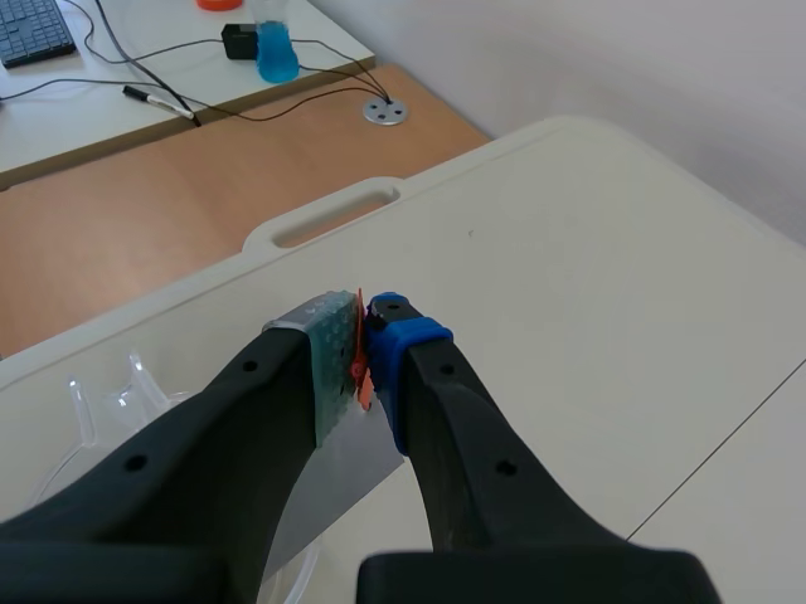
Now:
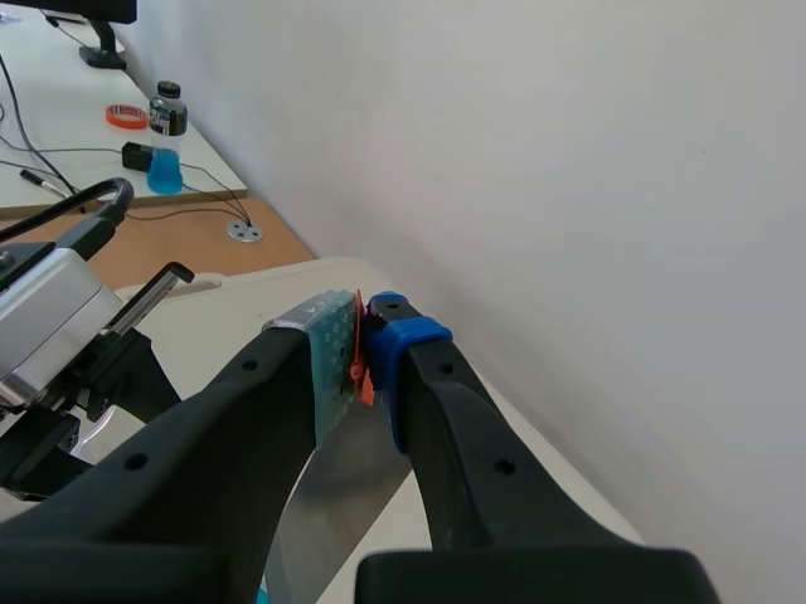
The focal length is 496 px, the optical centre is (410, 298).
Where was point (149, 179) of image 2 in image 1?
[260, 67]
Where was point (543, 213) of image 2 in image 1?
out of view
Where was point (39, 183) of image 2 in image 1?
[144, 98]
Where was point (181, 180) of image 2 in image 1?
[297, 61]
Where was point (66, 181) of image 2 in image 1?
[171, 90]
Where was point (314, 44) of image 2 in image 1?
out of view
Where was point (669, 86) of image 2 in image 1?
out of view
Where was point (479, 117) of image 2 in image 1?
out of view
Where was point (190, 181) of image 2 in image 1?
[307, 60]
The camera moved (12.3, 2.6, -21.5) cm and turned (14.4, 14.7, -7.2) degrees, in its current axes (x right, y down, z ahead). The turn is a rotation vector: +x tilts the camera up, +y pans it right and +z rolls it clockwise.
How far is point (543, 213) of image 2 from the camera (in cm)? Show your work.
Same point in image 1: out of view, so can't triangulate
Depth ≈ 65.0 cm
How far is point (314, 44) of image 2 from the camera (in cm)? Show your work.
Same point in image 1: out of view, so can't triangulate
Depth ≈ 89.0 cm
